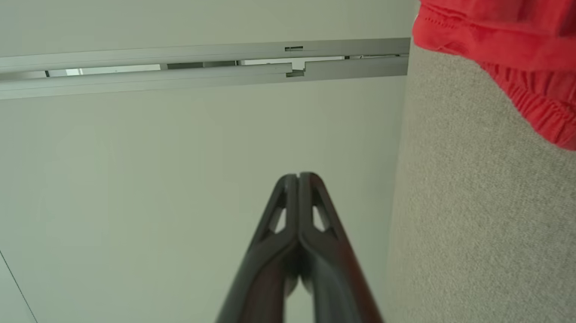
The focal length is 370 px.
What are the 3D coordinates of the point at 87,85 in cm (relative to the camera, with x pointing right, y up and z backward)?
(-34.9, 13.4, -64.0)

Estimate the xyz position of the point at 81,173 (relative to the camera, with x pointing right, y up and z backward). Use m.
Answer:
(-0.407, -0.023, -0.726)

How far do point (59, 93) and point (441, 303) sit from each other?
26.43 inches

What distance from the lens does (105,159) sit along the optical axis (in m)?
0.713

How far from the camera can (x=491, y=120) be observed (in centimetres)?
24.3

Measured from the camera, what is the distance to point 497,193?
0.801ft

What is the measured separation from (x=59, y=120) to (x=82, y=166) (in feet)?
0.324

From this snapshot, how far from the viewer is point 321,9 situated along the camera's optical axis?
1.997ft

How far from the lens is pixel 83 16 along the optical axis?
59.0cm

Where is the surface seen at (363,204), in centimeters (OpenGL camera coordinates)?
(15.9, -9.0, -78.8)

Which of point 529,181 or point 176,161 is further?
point 176,161

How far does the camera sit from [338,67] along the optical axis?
2.145ft

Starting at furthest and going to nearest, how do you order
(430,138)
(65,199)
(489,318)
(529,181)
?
(65,199) → (430,138) → (489,318) → (529,181)

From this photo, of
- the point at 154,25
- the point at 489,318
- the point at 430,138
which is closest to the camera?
the point at 489,318

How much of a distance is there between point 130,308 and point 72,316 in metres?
0.156

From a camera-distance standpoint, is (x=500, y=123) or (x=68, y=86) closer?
(x=500, y=123)

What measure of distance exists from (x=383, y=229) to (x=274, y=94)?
391 millimetres

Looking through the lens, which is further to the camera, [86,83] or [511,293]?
[86,83]

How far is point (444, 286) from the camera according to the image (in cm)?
33.4

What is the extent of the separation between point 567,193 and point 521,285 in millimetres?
73

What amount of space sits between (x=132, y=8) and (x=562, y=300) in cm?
64.4

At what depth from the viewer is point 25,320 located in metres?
0.923

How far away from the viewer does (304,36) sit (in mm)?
627
